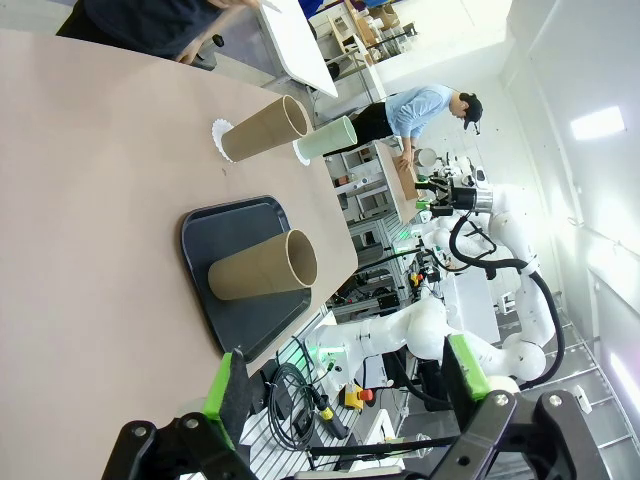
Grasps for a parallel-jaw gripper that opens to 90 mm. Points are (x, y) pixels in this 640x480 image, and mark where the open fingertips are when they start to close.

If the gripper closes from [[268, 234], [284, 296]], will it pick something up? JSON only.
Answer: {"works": true}

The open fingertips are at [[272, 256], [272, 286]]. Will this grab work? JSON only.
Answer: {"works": false, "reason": "finger_hits_object"}

